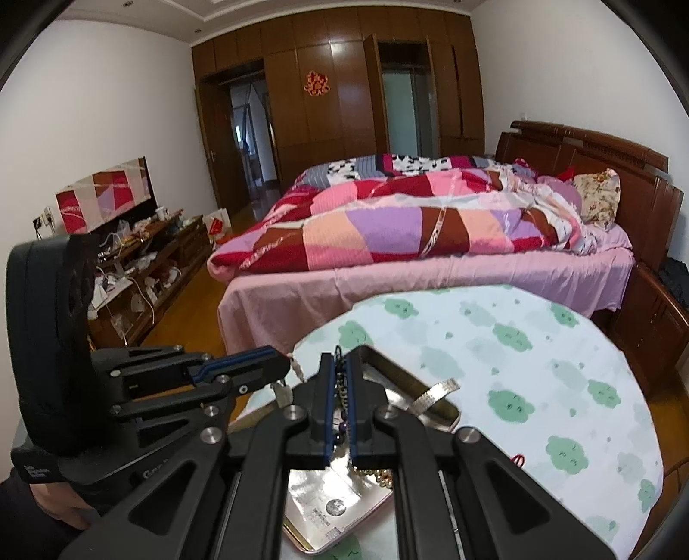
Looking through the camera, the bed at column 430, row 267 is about 819 millimetres away.
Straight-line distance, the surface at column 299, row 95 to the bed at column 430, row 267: 2848 millimetres.
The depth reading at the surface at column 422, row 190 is 1028 millimetres.
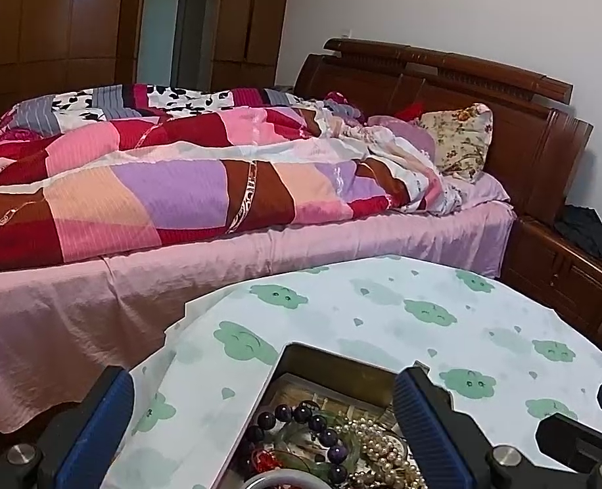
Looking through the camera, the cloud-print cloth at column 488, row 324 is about 481 millimetres away.
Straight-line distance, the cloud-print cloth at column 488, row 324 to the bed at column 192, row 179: 674 millimetres.
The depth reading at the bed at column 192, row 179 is 877 millimetres.
